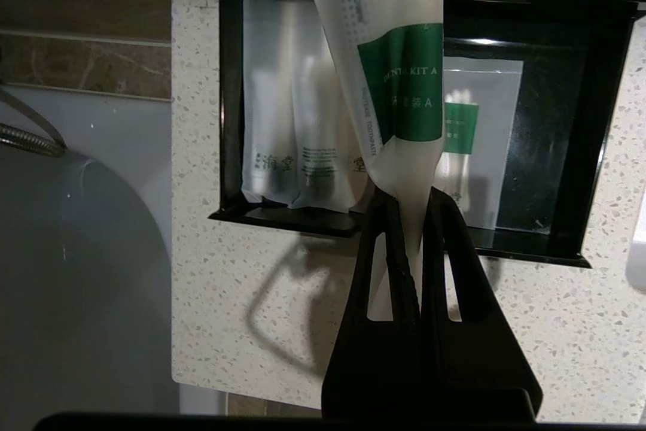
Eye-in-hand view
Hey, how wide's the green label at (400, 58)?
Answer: About 2.1 cm.
